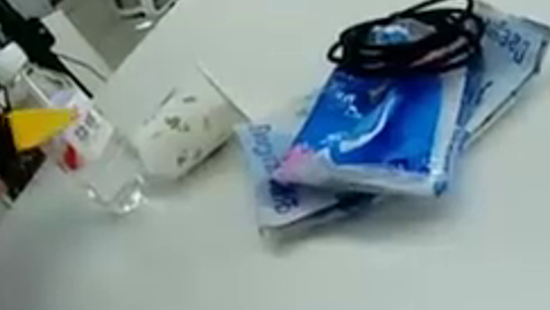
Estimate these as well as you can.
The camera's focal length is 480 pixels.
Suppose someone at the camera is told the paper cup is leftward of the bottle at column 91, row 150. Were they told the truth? no
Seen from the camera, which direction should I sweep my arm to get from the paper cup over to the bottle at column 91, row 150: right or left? left
